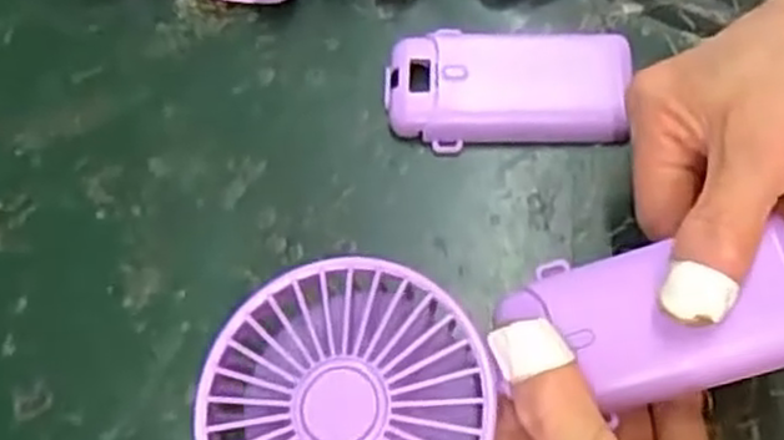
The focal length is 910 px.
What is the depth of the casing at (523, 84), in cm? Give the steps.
Endpoints: (383, 92), (626, 92)
True size ≈ 9.3 cm
Apparent size = 626 − 383 = 243 px
Distance from the camera = focal length × true size ÷ apparent size = 910 × 9.3 ÷ 243 = 34.8 cm
